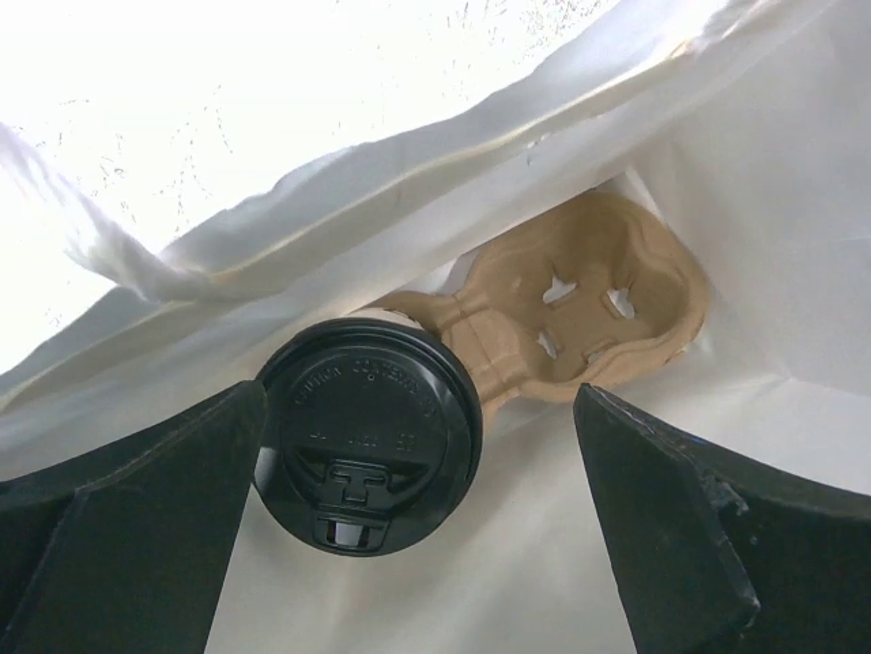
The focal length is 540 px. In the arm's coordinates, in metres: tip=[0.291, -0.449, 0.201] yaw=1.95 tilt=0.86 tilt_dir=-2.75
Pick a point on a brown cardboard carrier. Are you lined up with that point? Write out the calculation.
Brown cardboard carrier: pixel (585, 307)
Spot straight below the gripper: (422, 382)
Offset right in the image ≈ 0.088 m
Offset up in the image ≈ 0.029 m
Image right, in the arm's axes = (cos(yaw), sin(yaw)) = (cos(1.95), sin(1.95)) = (-0.370, 0.929)
Image up, in the arm's axes = (-sin(yaw), cos(yaw)) = (-0.929, -0.370)
Move = offset right × image right + offset up × image up = 0.088 × (-0.370, 0.929) + 0.029 × (-0.929, -0.370) = (-0.060, 0.071) m
New position = tip + move = (0.291, -0.449) + (-0.060, 0.071) = (0.231, -0.378) m
Length of the move = √((-0.060)² + 0.071²) = 0.093 m
Lined up (within 0.02 m)? 0.093 ≥ 0.02, so no
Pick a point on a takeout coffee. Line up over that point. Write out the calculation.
Takeout coffee: pixel (368, 429)
Spot straight below the gripper: (422, 382)
Offset right in the image ≈ -0.019 m
Offset up in the image ≈ -0.017 m
Image right, in the arm's axes = (cos(yaw), sin(yaw)) = (cos(1.95), sin(1.95)) = (-0.370, 0.929)
Image up, in the arm's axes = (-sin(yaw), cos(yaw)) = (-0.929, -0.370)
Move = offset right × image right + offset up × image up = -0.019 × (-0.370, 0.929) + (-0.017) × (-0.929, -0.370) = (0.023, -0.011) m
New position = tip + move = (0.291, -0.449) + (0.023, -0.011) = (0.314, -0.460) m
Length of the move = √(0.023² + (-0.011)²) = 0.025 m
Lined up to begin with (within 0.02 m)? 0.025 ≥ 0.02, so no
